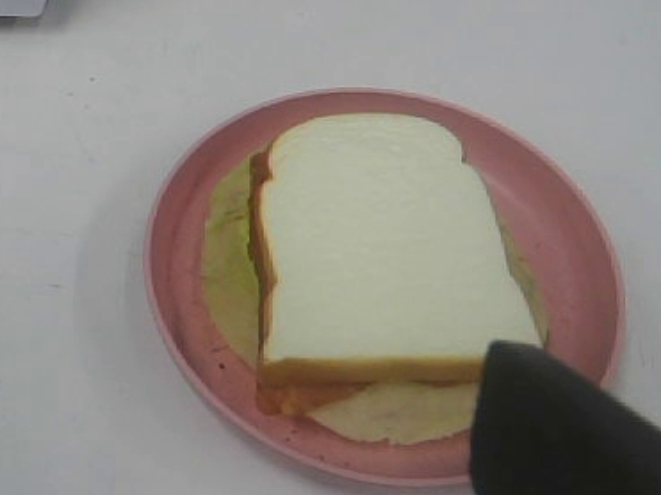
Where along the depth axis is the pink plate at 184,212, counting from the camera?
approximately 432 mm
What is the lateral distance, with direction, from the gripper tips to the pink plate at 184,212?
left 2 mm
